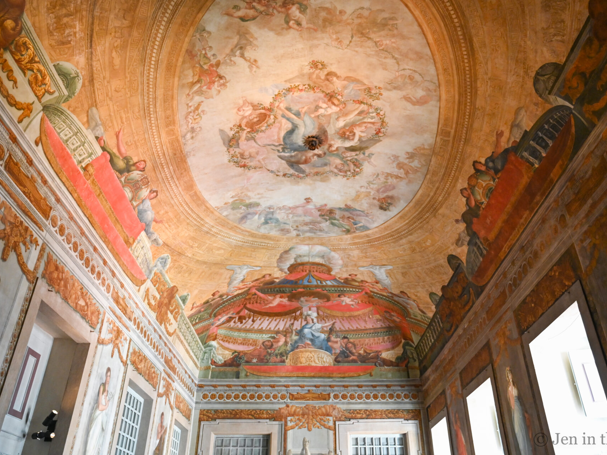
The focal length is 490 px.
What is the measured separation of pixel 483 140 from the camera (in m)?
8.27

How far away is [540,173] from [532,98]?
115 cm

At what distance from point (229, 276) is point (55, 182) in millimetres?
6966

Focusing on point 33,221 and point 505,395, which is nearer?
point 33,221

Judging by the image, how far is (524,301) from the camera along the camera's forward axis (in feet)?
27.2

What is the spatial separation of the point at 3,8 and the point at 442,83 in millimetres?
6139

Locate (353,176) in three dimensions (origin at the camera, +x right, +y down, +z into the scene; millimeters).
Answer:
(1069, -1096, 10321)

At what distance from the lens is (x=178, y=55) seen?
7.57 m

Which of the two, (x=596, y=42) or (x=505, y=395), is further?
(x=505, y=395)

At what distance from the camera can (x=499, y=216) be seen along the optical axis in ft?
28.8

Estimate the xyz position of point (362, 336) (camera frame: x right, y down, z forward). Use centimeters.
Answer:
(197, 367, 1627)

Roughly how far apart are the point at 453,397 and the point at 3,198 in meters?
10.8

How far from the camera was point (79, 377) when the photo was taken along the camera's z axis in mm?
7837

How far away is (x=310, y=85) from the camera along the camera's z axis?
8.44 m

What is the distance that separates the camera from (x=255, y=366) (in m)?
15.9

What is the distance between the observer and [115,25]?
681 cm

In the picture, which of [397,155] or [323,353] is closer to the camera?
[397,155]

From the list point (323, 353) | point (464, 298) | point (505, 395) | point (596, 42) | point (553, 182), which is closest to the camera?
point (596, 42)

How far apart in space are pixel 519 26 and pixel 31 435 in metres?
9.01

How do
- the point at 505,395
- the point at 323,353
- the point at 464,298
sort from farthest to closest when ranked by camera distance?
the point at 323,353 > the point at 464,298 > the point at 505,395

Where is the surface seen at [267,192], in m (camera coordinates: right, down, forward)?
(-0.79, -0.77, 10.74)

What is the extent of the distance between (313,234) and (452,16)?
6.56m

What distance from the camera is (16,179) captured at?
6.09 m
